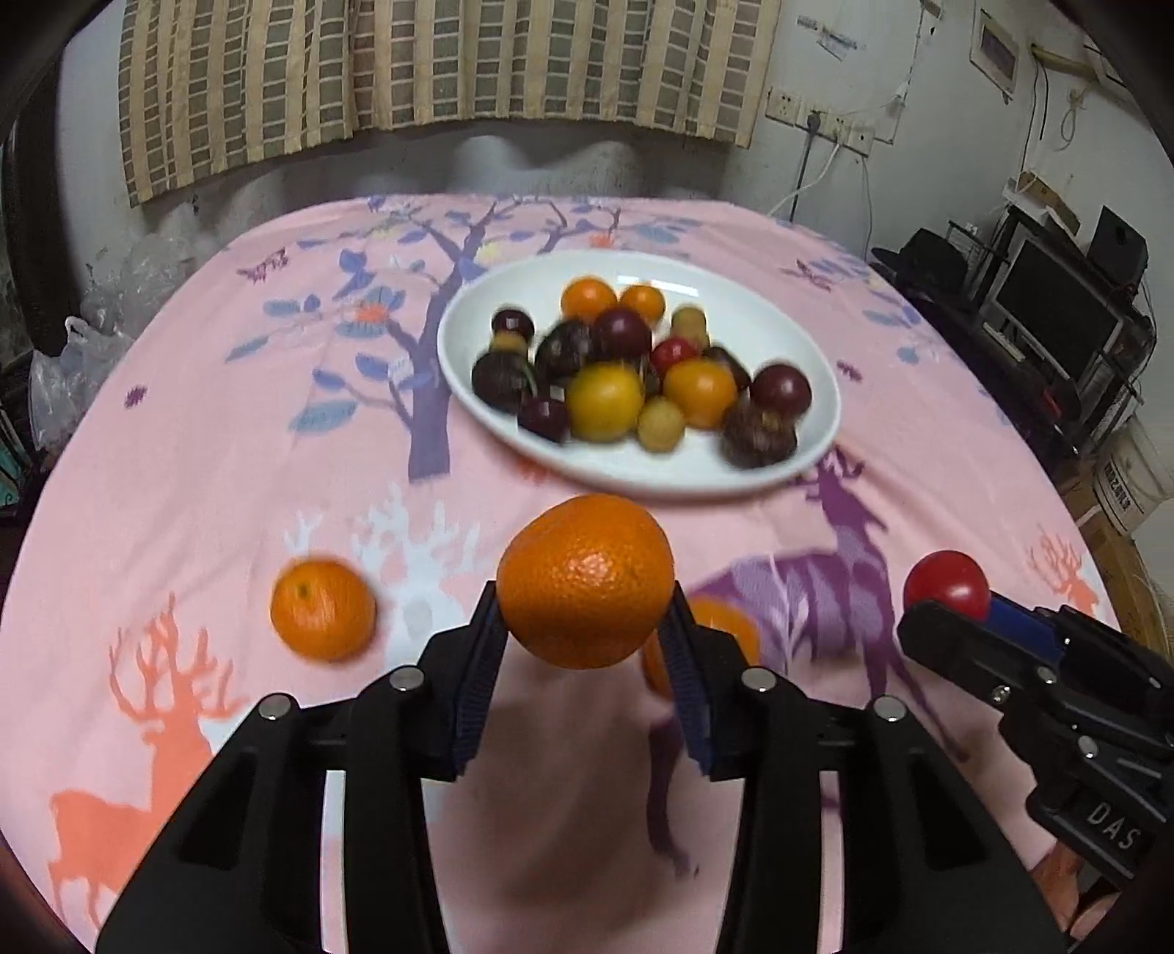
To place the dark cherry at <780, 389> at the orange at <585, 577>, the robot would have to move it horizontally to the left in the image.
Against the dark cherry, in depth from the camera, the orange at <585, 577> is closer.
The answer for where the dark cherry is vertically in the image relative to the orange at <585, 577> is up.
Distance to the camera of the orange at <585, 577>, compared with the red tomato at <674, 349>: closer.
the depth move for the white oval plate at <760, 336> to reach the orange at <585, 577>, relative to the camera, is closer
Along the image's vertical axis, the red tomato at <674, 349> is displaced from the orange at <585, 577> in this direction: up.
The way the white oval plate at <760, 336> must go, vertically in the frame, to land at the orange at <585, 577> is down.
